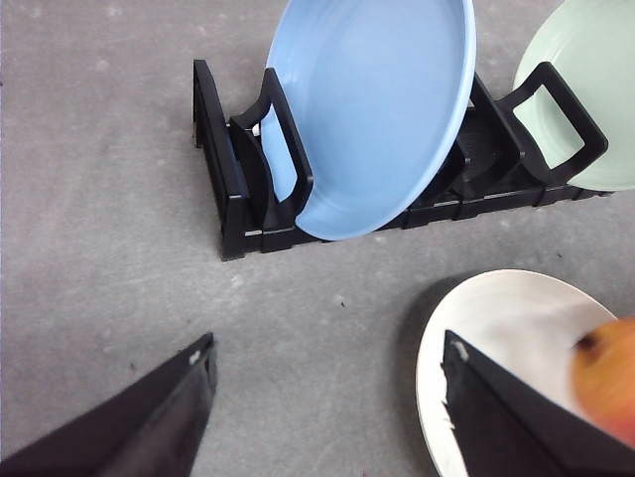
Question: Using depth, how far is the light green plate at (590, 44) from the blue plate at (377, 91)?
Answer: 266 mm

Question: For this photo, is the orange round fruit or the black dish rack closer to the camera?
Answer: the orange round fruit

